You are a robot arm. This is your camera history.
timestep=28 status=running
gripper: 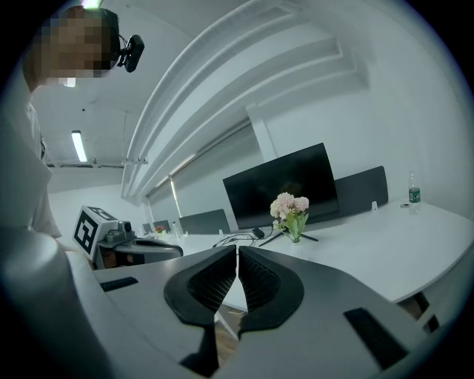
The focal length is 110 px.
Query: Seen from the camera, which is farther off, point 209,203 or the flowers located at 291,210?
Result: Point 209,203
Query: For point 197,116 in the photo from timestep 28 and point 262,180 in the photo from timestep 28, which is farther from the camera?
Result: Point 197,116 in the photo from timestep 28
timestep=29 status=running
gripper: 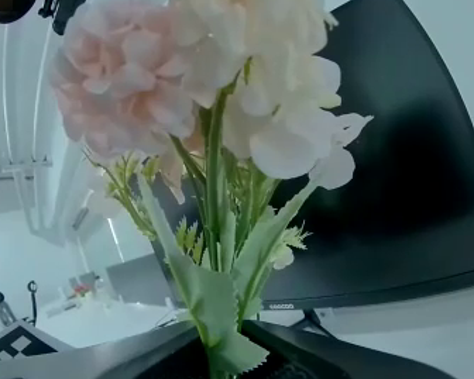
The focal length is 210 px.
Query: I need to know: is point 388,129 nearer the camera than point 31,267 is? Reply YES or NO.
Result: YES
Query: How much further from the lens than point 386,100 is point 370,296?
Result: 3.7 cm
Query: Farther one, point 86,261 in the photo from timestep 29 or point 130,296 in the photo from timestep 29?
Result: Point 86,261 in the photo from timestep 29
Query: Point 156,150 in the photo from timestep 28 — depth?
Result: 141.5 cm
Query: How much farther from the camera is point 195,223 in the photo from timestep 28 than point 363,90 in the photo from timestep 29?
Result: 93.9 cm
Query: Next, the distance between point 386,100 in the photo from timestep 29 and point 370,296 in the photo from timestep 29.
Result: 24.1 cm
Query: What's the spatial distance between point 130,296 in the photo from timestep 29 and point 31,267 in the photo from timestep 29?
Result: 285.4 cm
